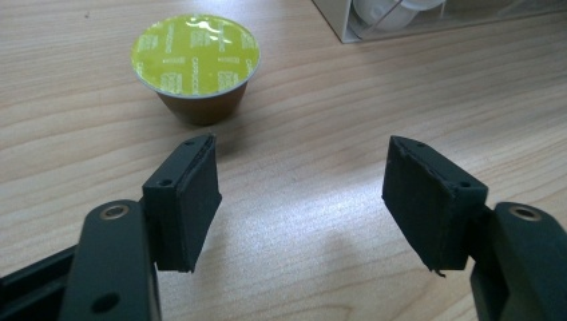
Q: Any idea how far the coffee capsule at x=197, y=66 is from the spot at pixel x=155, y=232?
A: 7.3 cm
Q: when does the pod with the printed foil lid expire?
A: Can't tell, no expiry date is readable in the photo.
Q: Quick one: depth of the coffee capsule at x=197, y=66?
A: 11.8 cm
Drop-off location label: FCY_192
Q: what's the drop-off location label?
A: FCY_192
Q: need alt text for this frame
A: Two dark gripper fingers over a wood-grain surface, with a green-lidded pod nearby and part of a container at the top right.
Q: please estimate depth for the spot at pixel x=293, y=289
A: 11.2 cm
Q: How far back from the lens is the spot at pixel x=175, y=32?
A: 12.7 cm
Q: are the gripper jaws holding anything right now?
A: No, they're empty
